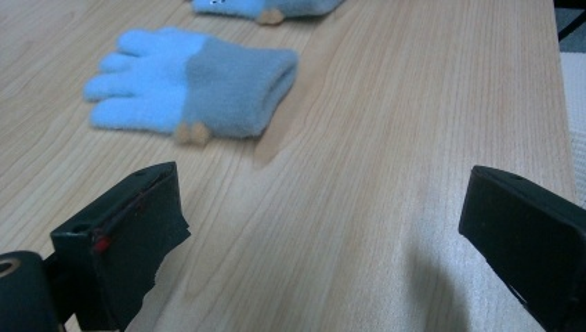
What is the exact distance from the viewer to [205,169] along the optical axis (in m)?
0.14

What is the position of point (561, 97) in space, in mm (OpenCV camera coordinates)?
(130, -33, 144)

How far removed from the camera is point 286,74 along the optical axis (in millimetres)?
160

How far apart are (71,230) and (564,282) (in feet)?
0.33

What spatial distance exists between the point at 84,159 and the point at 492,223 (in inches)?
7.03

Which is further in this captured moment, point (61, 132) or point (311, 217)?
point (61, 132)

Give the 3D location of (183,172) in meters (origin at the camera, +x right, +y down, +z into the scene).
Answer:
(-0.052, 0.003, 0.143)

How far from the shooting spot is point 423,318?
0.10 metres

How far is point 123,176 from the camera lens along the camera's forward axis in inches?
5.72

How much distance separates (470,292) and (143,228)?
105 millimetres

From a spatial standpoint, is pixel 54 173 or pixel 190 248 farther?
pixel 54 173

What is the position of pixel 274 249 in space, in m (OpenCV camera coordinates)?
(-0.007, 0.032, 0.117)

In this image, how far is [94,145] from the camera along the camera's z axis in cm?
15.9

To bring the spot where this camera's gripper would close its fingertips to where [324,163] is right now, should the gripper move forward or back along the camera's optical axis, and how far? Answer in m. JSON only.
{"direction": "forward", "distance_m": 0.024}

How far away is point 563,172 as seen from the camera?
0.12m

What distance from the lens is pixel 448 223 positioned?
11.5 centimetres

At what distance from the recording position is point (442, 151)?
134 millimetres

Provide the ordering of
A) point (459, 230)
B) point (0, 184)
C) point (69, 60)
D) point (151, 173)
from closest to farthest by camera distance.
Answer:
point (151, 173) → point (459, 230) → point (0, 184) → point (69, 60)

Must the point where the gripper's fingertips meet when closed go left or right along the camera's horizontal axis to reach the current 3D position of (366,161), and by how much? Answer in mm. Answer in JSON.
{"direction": "right", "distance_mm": 24}

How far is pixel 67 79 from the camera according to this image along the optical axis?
0.20 m

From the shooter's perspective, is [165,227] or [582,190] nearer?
[165,227]

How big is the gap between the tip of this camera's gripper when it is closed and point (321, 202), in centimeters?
1.5

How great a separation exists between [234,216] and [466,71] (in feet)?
0.47

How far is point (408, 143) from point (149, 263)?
0.12 m

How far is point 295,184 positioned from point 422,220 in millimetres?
54

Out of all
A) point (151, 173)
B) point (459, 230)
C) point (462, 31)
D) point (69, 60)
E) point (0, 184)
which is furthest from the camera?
point (69, 60)

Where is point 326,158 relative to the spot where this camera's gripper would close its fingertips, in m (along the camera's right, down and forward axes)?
(0.006, -0.011, 0.025)
